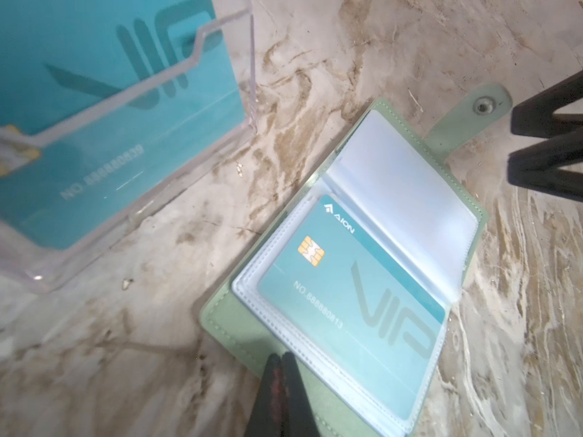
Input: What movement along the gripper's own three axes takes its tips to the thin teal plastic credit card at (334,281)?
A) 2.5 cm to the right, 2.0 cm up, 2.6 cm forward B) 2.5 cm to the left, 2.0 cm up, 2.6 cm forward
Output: A
